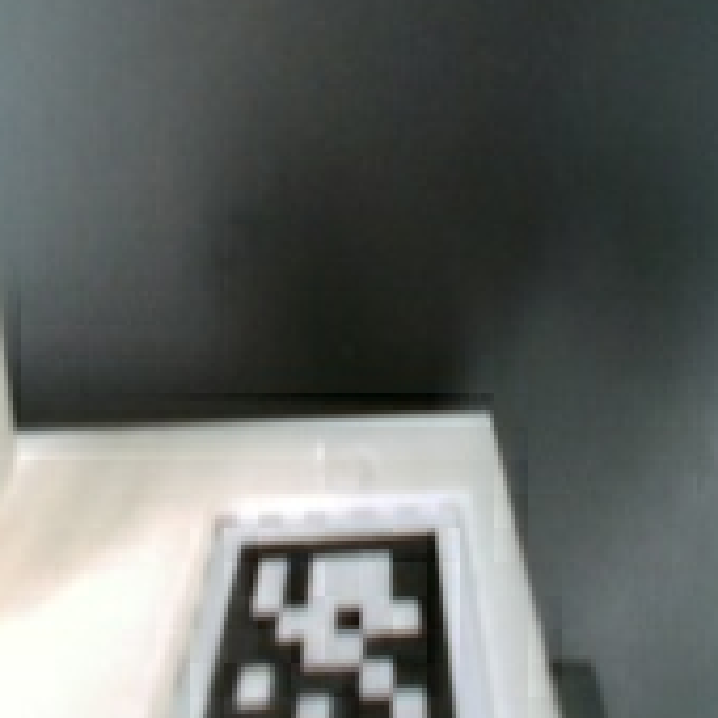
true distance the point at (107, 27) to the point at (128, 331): 2.4 cm.
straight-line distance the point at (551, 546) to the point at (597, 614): 1.1 cm.
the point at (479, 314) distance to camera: 9.9 cm.
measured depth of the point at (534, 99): 9.4 cm.
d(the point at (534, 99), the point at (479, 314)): 1.9 cm.
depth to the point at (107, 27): 9.4 cm.
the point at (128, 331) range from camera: 10.1 cm.
